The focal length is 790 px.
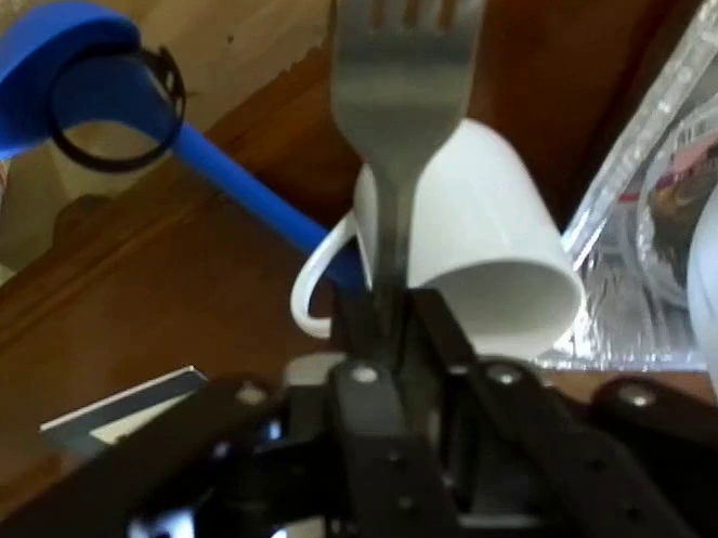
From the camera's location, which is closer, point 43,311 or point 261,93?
point 261,93

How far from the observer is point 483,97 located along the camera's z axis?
1.205ft

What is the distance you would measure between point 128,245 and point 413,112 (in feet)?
0.929

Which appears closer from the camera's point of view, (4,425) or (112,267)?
(112,267)

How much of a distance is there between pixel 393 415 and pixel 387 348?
0.130ft

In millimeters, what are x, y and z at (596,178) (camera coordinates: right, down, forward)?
(97, -38, 350)

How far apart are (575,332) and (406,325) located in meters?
0.303

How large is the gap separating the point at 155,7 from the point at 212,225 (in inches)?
6.49

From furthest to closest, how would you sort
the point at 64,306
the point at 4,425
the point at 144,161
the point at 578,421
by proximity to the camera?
the point at 4,425
the point at 64,306
the point at 144,161
the point at 578,421

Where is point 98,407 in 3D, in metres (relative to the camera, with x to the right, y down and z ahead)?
(-0.173, 0.093, 0.511)

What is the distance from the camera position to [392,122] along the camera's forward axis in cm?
16.0

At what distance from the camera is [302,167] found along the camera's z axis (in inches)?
15.03

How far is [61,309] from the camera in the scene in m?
0.433

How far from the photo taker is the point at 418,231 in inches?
12.19

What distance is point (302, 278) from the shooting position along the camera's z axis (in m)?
0.382

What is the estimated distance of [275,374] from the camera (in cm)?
51.4

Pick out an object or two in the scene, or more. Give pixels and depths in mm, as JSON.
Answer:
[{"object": "metal fork", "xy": [407, 75], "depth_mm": 157}]

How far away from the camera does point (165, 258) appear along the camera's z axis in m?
0.412
